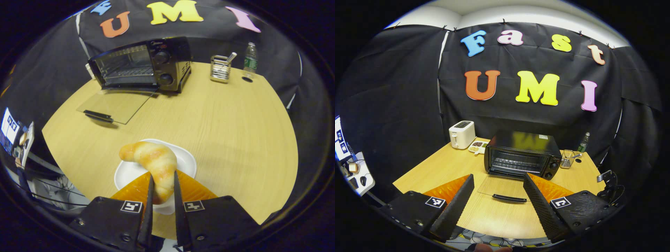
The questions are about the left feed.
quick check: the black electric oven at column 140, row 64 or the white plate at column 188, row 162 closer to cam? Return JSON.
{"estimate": "white plate"}

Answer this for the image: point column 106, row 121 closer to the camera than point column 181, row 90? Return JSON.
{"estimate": true}

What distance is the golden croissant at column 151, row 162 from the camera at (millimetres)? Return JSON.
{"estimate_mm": 134}

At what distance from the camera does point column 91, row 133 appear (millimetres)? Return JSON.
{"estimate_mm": 285}

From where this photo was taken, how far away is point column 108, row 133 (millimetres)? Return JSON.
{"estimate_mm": 276}

